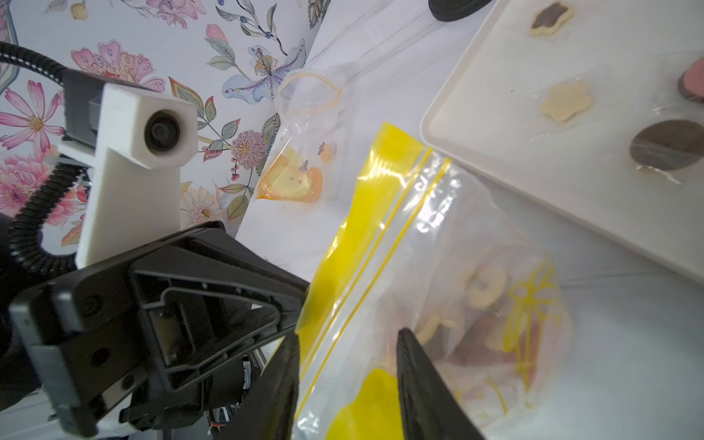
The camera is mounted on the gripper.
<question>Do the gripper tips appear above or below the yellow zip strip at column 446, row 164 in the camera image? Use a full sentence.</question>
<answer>The gripper tips appear below the yellow zip strip at column 446, row 164 in the camera image.</answer>
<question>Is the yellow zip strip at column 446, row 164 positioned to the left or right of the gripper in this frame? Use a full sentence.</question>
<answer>Relative to my fingers, the yellow zip strip at column 446, row 164 is on my right.</answer>
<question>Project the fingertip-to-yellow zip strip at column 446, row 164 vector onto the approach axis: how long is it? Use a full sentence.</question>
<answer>In the gripper's forward direction, the gap from the tips to the yellow zip strip at column 446, row 164 measures 0.024 m.</answer>
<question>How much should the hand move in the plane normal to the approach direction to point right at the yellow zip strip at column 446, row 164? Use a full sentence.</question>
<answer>The alignment correction needed for the yellow zip strip at column 446, row 164 in the end effector's frame is 0.036 m to the right and 0.062 m up.</answer>
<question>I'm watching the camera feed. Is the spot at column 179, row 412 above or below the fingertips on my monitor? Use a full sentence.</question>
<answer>In the picture, the spot at column 179, row 412 is below the fingertips.</answer>
